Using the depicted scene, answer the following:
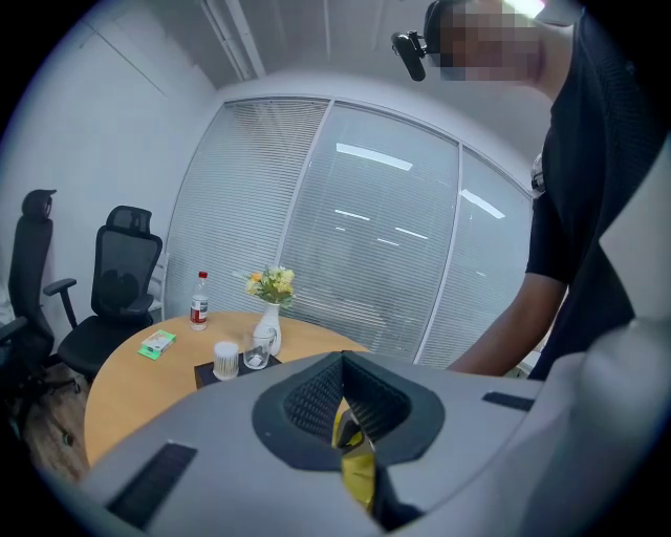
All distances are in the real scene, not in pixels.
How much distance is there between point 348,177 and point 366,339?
1.082m

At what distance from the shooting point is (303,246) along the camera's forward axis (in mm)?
985

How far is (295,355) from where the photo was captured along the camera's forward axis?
0.559 metres

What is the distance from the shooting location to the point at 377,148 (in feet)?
3.116

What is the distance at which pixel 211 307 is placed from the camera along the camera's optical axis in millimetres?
990

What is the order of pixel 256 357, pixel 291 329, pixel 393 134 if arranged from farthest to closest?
pixel 393 134 → pixel 291 329 → pixel 256 357

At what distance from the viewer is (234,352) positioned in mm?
276

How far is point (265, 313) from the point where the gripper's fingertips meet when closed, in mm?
474

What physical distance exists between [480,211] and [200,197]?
2.216 m

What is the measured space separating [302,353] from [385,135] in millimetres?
1469

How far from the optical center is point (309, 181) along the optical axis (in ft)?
3.181

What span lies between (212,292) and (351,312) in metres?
1.020

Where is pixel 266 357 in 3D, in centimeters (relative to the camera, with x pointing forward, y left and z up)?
(35.8, 18.1, -22.8)

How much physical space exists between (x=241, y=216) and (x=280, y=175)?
1.279 feet

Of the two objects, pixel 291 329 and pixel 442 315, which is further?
pixel 442 315

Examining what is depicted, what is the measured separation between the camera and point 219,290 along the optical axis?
0.987 meters

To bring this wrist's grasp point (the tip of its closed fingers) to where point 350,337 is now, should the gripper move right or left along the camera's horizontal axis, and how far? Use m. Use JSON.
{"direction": "right", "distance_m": 0.083}

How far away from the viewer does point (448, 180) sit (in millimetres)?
946

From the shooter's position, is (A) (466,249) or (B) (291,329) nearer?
(B) (291,329)

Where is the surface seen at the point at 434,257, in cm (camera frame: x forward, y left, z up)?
(96.8, -65.9, 7.7)

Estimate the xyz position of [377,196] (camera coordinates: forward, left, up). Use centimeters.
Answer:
(96.3, -26.8, 47.3)

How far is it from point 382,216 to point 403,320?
699mm

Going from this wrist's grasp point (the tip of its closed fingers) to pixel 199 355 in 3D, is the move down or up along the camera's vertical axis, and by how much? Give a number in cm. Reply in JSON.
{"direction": "down", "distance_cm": 21.0}

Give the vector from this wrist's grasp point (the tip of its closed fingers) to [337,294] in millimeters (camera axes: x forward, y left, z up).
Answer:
(876, 7, -106)

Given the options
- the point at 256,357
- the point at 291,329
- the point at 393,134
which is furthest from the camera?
the point at 393,134

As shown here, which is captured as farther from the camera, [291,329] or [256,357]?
[291,329]

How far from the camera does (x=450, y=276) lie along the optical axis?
0.968m
